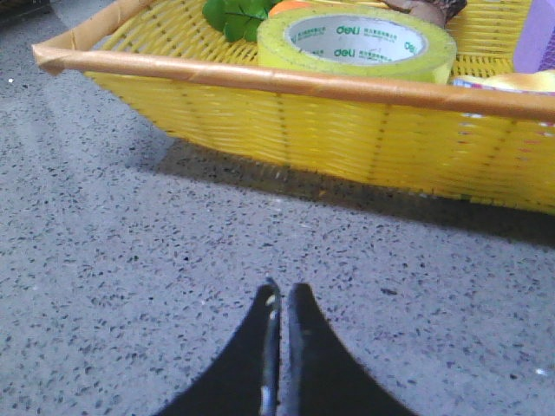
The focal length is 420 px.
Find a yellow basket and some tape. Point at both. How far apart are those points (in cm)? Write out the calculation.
Yellow basket: pixel (286, 130), depth ≈ 20.1 cm
Tape: pixel (357, 44), depth ≈ 28.7 cm
Difference across the image ≈ 8.7 cm
Depth difference = 28.7 − 20.1 = 8.6 cm
Straight-line distance = √(difference across the image² + depth difference²) = √(8.7² + 8.6²) = 12.2 cm
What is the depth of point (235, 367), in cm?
7.6
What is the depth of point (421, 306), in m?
0.17
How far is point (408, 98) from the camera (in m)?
0.15
